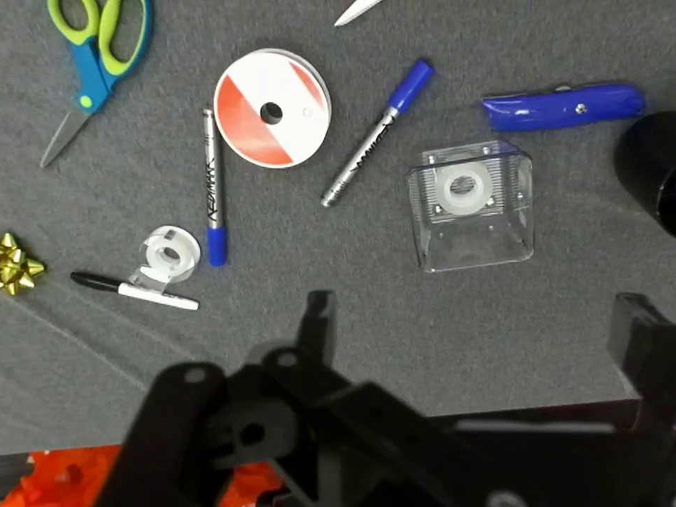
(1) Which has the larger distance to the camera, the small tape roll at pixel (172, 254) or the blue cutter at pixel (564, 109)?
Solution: The small tape roll.
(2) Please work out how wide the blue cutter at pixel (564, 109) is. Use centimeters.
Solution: About 3.6 centimeters, judging by the image.
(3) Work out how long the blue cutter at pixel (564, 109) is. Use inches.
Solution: I'd guess 5.3 inches.
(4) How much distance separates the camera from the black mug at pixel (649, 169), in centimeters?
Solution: The depth is 42.1 centimeters.
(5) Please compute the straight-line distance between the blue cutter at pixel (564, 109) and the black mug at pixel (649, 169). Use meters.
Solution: Around 0.091 meters.
